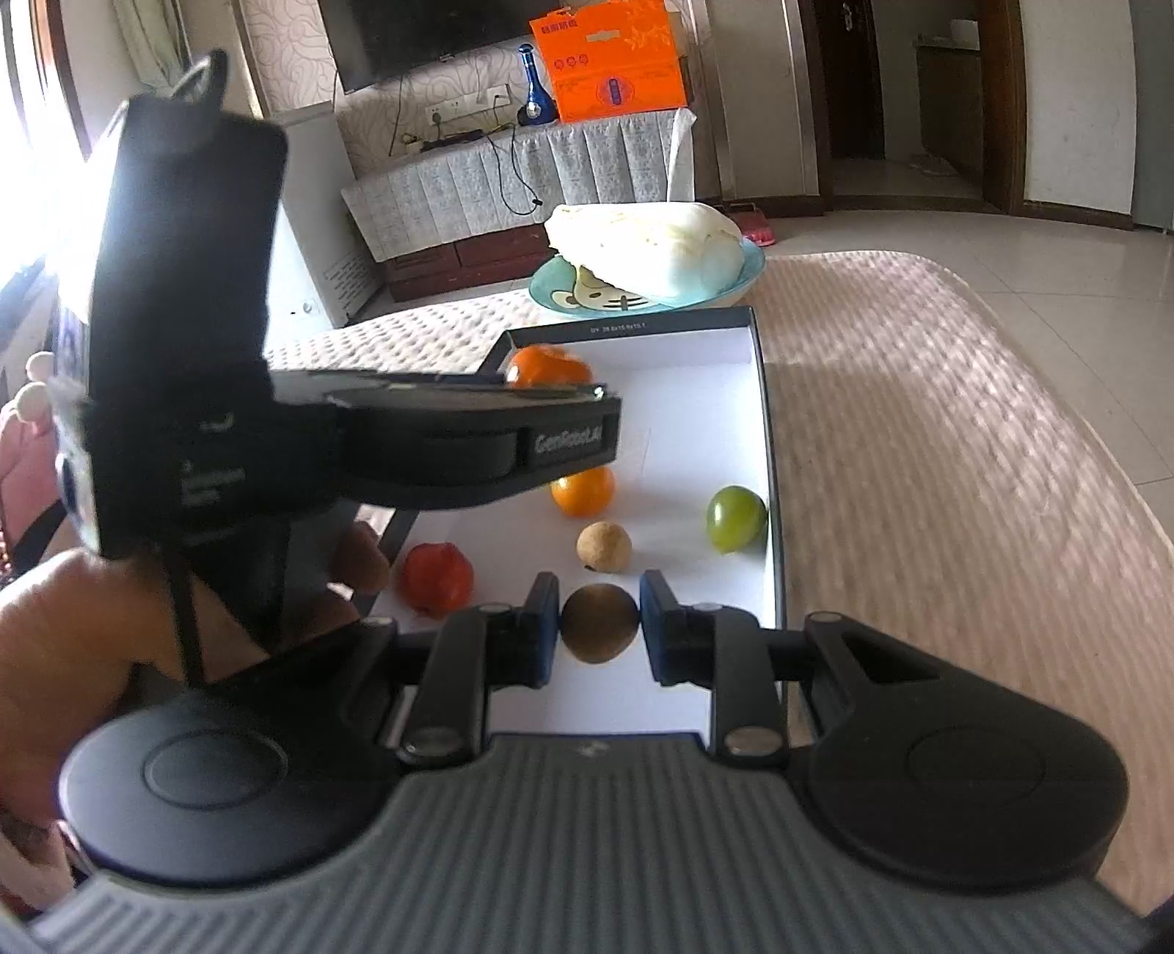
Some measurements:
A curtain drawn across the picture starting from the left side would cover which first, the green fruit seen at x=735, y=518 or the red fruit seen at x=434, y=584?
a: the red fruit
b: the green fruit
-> a
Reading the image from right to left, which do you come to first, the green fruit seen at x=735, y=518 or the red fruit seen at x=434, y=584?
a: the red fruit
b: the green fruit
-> b
